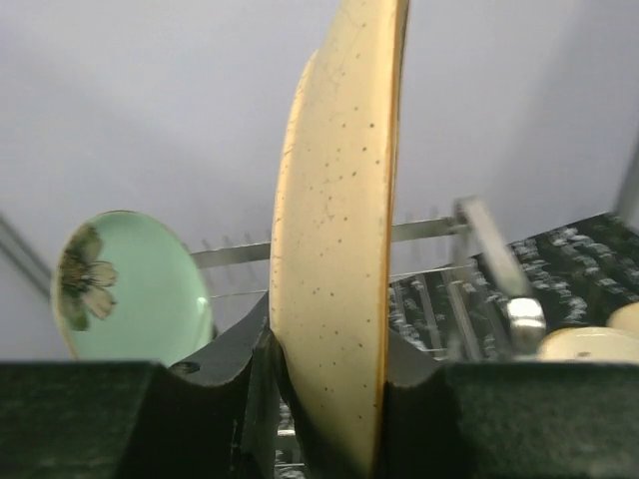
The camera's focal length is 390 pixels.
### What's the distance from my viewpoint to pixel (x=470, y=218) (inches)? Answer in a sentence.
The depth of pixel (x=470, y=218) is 15.4 in.

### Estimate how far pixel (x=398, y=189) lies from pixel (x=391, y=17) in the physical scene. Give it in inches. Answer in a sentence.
From pixel (x=391, y=17) to pixel (x=398, y=189) it is 27.1 in.

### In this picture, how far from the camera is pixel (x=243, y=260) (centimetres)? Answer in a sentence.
The range from the camera to pixel (x=243, y=260) is 49.9 cm.

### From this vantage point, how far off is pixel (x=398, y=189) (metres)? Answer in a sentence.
Along the camera's viewing axis, pixel (x=398, y=189) is 0.743 m out.

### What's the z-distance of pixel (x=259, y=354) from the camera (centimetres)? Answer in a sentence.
Pixel (x=259, y=354) is at a depth of 8.1 cm.

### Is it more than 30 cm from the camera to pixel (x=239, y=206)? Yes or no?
Yes

